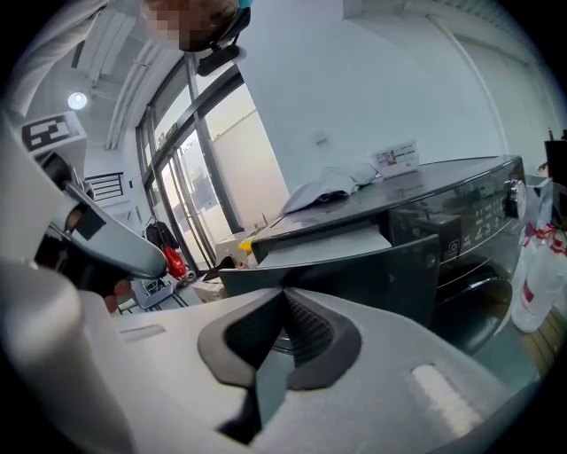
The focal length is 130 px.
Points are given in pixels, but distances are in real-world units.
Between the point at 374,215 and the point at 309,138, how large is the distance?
3.049ft

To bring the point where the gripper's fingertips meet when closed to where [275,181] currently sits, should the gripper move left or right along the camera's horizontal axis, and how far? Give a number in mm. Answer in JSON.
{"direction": "left", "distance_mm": 66}

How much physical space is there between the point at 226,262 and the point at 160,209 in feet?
7.999

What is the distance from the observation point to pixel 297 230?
16.9cm

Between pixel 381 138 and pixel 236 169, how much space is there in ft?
4.624

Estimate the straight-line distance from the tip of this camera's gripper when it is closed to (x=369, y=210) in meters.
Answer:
0.127

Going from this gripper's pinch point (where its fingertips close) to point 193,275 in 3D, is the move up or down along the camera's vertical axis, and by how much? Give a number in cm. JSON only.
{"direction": "down", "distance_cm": 94.6}

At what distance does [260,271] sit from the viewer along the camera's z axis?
0.120 meters

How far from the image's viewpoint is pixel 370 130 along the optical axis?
69.2 centimetres

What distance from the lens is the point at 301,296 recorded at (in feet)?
0.296

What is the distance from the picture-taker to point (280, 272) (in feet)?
0.375

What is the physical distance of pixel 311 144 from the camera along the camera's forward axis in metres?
0.852

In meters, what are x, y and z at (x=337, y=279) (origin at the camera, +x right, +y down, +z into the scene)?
(0.046, 0.046, 0.104)

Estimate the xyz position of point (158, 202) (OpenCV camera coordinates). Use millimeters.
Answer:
(-2661, -468, 2249)

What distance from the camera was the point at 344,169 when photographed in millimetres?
325

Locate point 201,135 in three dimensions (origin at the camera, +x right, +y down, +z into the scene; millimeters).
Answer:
(-1056, -1159, 1405)

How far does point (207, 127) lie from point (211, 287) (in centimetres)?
189.0

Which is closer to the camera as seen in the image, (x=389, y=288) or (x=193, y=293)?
(x=389, y=288)

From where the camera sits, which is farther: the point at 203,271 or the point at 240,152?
the point at 203,271

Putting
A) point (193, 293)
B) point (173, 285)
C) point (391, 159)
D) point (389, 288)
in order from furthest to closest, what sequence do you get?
point (173, 285) > point (193, 293) > point (391, 159) > point (389, 288)

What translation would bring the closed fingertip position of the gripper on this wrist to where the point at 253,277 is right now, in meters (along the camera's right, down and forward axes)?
(-0.021, -0.002, 0.016)

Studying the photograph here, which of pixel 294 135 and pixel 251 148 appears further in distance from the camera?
pixel 251 148

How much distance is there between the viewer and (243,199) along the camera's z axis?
5.077ft

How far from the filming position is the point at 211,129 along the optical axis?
1.413 metres

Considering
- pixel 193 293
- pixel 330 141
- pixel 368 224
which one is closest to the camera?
pixel 368 224

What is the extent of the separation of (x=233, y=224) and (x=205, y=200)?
0.565 m

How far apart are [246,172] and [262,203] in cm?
39.4
